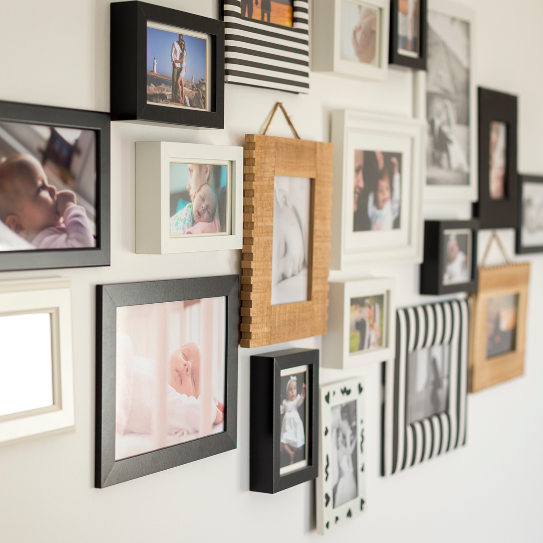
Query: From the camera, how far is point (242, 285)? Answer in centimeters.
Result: 133.7 cm
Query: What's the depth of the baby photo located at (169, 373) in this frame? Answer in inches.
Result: 48.8 in
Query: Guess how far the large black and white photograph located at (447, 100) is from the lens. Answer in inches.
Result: 68.5 in
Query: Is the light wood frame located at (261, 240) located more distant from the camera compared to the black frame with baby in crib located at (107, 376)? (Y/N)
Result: Y
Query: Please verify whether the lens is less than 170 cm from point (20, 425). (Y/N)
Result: Y
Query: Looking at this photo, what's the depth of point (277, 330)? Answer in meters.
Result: 1.372 m
